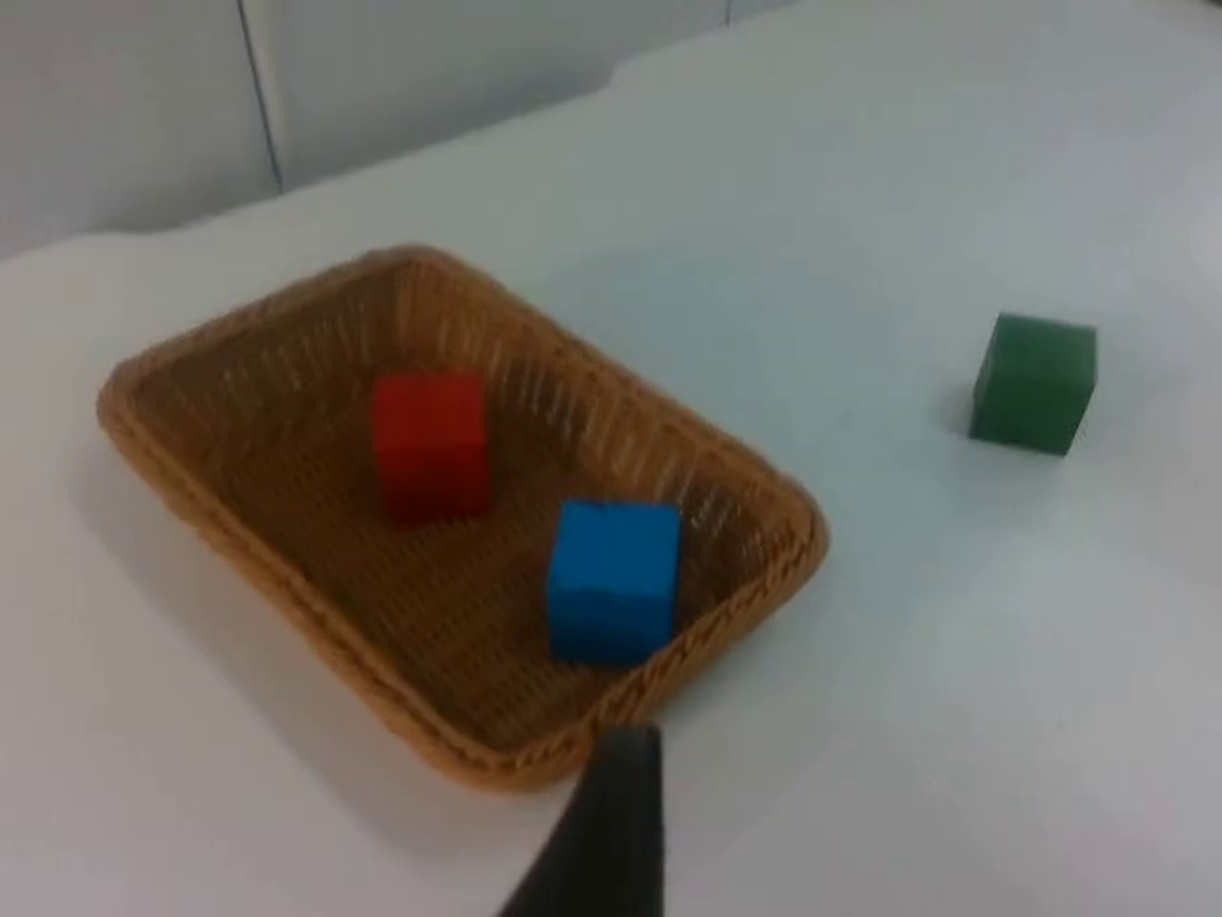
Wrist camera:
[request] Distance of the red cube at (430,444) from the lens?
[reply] 50.7cm
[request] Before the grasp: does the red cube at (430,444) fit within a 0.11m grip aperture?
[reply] yes
